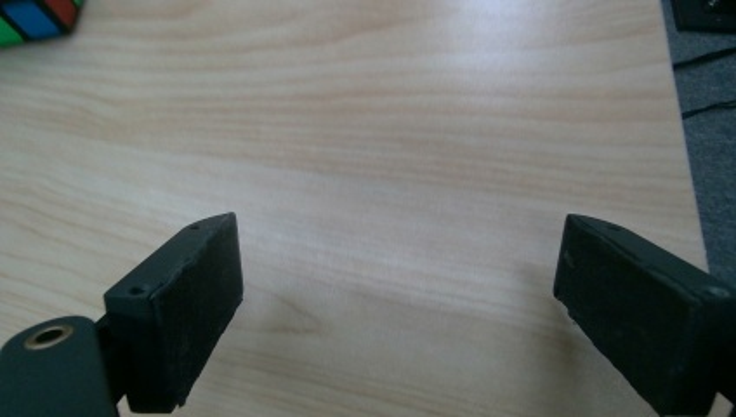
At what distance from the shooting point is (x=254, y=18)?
0.173 m

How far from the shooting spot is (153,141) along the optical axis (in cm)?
14.5

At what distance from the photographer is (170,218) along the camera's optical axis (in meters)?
0.128

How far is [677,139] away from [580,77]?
0.126 ft

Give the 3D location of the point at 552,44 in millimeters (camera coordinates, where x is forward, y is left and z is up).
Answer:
(148, -74, 65)

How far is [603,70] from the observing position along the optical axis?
0.140 m

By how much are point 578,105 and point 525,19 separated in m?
0.048

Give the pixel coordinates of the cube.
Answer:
(33, 16)

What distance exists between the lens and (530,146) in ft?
0.418

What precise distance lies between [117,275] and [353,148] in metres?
0.088

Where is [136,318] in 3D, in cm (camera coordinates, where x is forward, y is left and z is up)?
(6.1, 3.7, -1.8)

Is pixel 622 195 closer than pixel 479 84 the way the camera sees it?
Yes

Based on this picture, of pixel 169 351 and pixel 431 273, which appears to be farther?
pixel 431 273

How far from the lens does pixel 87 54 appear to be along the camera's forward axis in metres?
0.173

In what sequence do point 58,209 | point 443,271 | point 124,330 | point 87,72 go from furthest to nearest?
point 87,72 → point 58,209 → point 443,271 → point 124,330

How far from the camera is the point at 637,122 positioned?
0.128m

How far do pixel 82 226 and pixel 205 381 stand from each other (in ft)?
0.240

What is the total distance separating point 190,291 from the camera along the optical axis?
0.234ft
